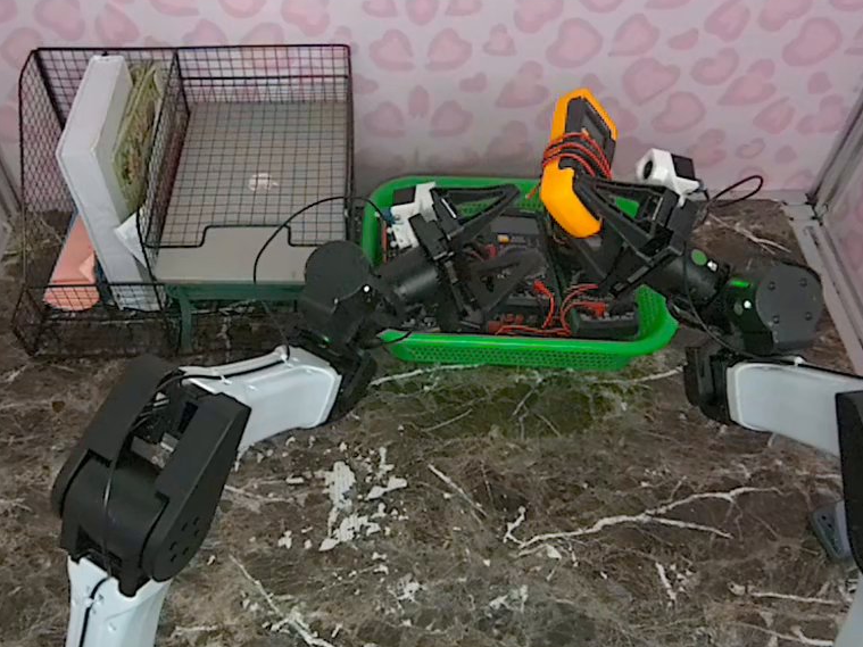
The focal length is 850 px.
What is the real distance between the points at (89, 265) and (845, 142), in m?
1.026
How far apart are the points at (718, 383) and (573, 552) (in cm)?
26.6
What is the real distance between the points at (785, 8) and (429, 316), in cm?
57.6
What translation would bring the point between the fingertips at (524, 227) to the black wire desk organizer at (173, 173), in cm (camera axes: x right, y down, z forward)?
-39.4, -8.0, 23.2
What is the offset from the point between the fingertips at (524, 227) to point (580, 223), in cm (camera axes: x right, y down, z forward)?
3.8, -0.1, -6.3
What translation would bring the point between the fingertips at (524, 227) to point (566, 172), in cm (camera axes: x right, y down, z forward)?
2.5, -4.5, -7.0
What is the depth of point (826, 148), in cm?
120.6
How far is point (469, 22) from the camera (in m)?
1.056
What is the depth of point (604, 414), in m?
1.014
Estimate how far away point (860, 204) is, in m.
1.202
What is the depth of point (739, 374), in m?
0.720
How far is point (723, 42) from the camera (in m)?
1.075
